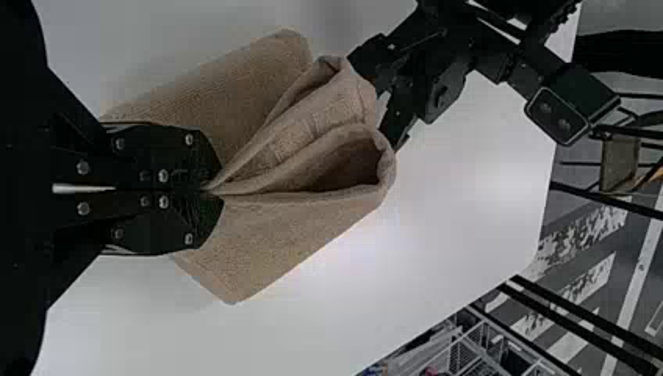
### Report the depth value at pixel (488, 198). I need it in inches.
~22.4 inches

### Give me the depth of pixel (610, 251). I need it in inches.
~138.4 inches

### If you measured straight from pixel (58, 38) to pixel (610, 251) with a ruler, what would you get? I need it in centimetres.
~455.3 centimetres

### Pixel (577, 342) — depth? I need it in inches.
~153.1 inches

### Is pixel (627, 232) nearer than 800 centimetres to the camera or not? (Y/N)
Y

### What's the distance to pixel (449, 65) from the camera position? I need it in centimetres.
~24.6 centimetres

